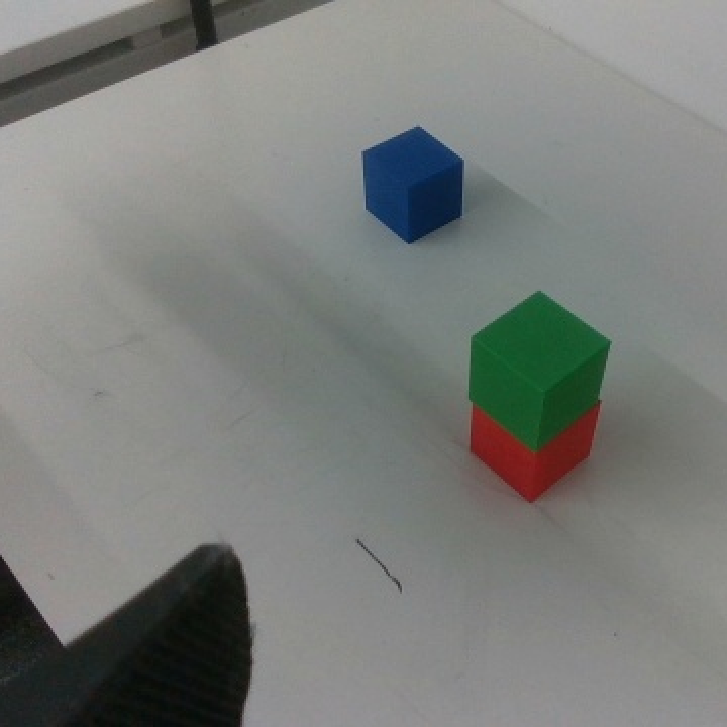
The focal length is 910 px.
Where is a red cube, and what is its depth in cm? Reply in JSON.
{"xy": [530, 459], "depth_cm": 48.8}
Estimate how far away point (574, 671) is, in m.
0.454
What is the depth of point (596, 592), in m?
0.482
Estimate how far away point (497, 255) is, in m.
0.649
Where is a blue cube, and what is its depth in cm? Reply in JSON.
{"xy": [412, 182], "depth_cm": 61.8}
